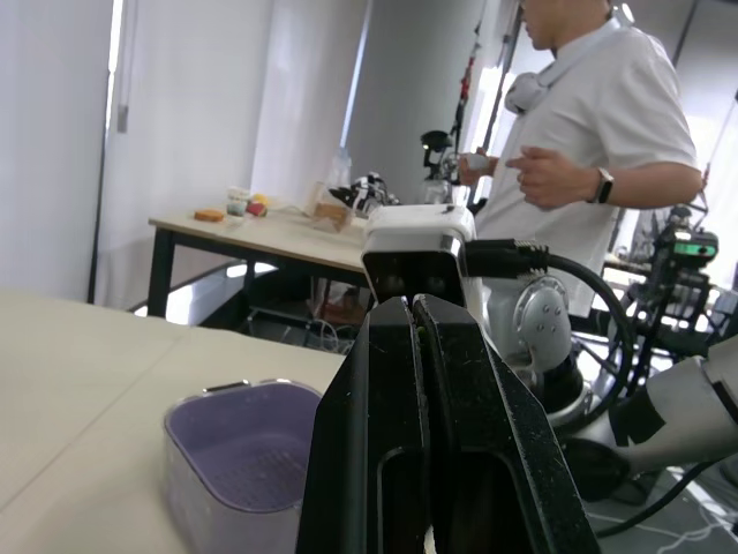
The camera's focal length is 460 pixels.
- For this image, is the camera closer to the person at pixel (599,139) or not, when compared with the point at (452,277)?
- no
- Please determine whether the point at (466,251) is closer to the camera than the point at (13,517).
- yes
- Estimate the camera's range to the point at (260,383). Reply in plain English.
- The distance from the camera to the point at (260,383) is 433 millimeters.
- Identify whichever of the point at (165,507) and the point at (551,299) lies farther from the camera. Reply in plain English.
- Between the point at (165,507) and the point at (551,299), the object deeper in the scene is the point at (165,507).
- how far away is the person at pixel (599,139) from the point at (260,383)
Reply in plain English.
- The real-world distance between the point at (260,383) and the person at pixel (599,139) is approximately 819 millimeters.
- For this image, determine the depth of the point at (531,253). Reply in plain English.
- The picture puts the point at (531,253) at a depth of 183 millimeters.
- How far is the point at (452,277) to the point at (466,251)? Reply in plain English.
- The real-world distance between the point at (452,277) and the point at (466,251) is approximately 12 millimeters.
